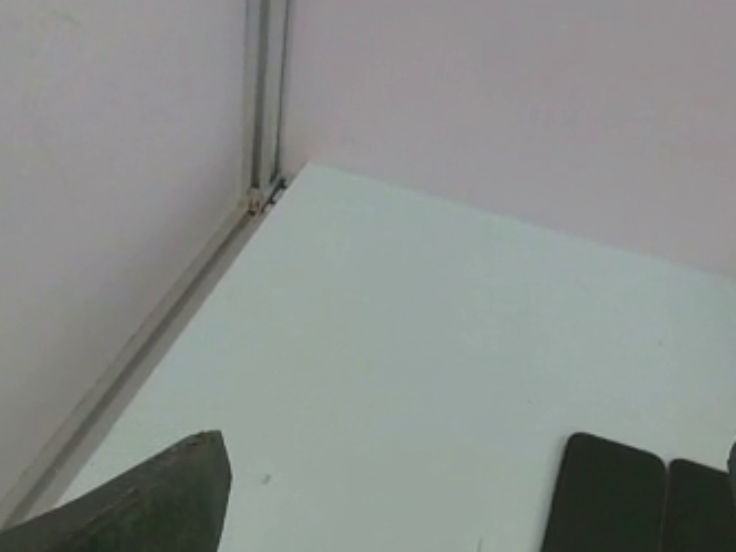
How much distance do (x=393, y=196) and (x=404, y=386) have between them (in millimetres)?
261

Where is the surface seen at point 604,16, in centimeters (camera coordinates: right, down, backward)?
(19.4, -21.4, -70.6)

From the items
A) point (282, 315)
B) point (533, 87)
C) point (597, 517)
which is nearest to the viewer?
point (597, 517)

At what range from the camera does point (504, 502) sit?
21.94 inches

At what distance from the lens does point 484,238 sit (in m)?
0.803

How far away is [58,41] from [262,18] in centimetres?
27.4

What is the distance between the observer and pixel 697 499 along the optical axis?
0.566 m

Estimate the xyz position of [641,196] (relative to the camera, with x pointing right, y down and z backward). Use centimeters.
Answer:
(25.2, -7.4, -77.9)

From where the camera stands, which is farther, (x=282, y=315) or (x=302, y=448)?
(x=282, y=315)

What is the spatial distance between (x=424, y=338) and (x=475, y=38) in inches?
10.43

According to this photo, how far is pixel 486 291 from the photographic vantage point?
0.740 m

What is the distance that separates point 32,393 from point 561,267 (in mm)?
446

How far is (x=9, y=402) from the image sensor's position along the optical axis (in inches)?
22.07

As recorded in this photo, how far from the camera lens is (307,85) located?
820 mm

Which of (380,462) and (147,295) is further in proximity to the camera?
(147,295)

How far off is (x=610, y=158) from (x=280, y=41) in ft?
1.017

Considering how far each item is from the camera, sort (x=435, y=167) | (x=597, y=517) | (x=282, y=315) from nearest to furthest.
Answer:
(x=597, y=517)
(x=282, y=315)
(x=435, y=167)

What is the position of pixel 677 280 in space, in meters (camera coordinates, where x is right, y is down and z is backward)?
(0.290, 0.003, -0.785)

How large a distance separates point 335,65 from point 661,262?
1.163 ft

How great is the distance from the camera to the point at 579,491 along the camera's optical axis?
56.5 centimetres

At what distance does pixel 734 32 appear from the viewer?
680 millimetres

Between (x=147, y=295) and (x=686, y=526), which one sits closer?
(x=686, y=526)

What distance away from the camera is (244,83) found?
0.795m
